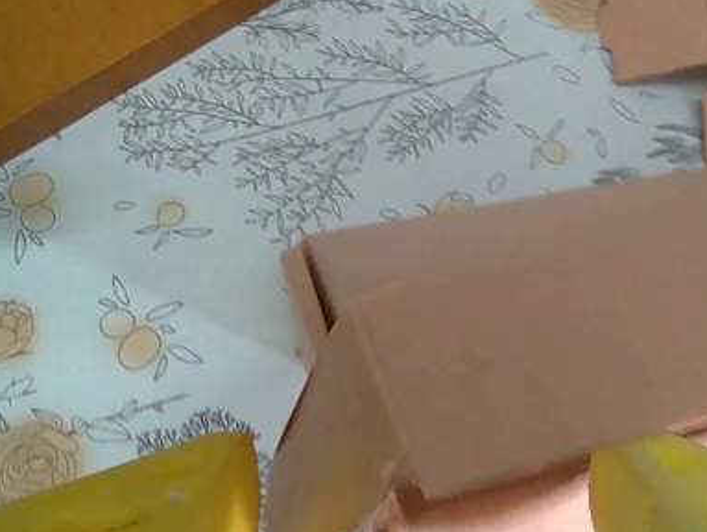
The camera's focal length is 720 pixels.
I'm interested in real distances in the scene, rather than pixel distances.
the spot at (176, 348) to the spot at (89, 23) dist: 0.106 m
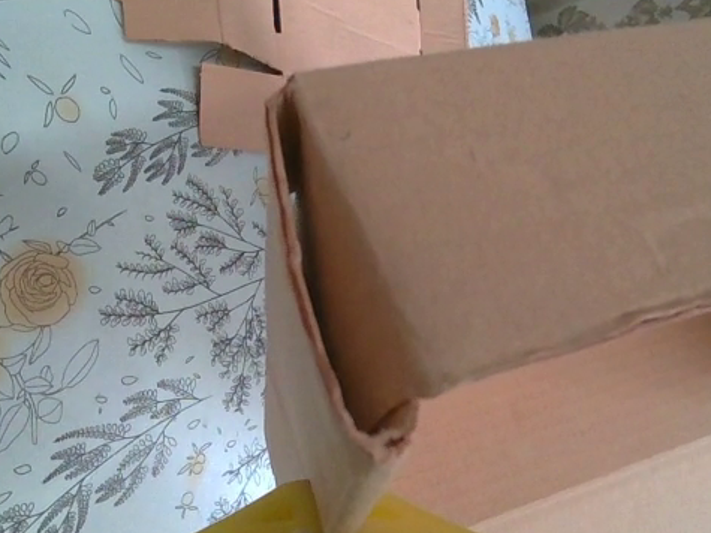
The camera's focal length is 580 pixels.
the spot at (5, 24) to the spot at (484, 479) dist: 0.207 m
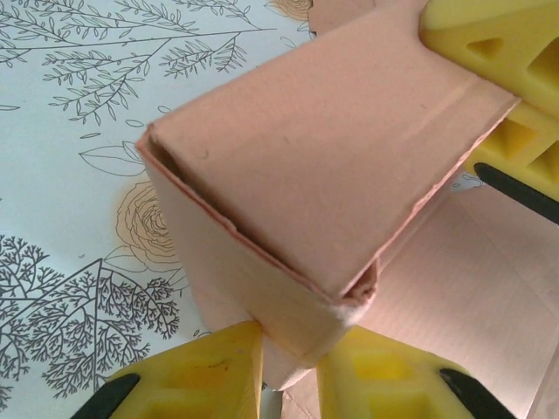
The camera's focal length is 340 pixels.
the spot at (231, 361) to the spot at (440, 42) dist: 0.079 m
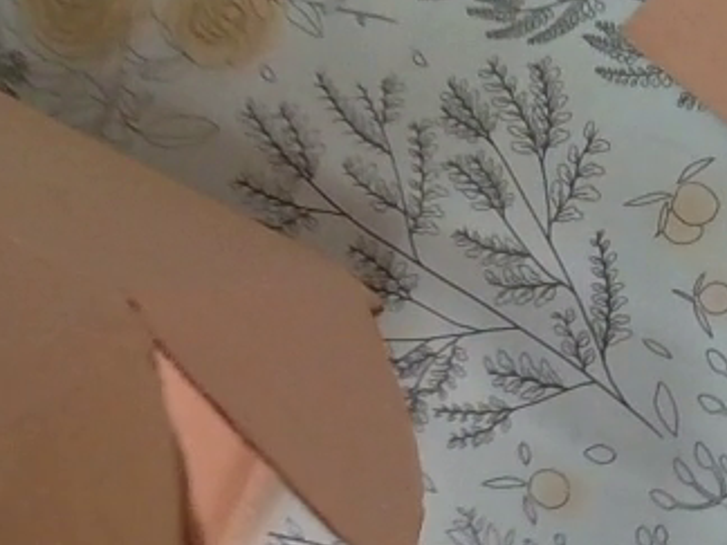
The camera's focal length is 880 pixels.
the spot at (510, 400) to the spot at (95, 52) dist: 0.138 m
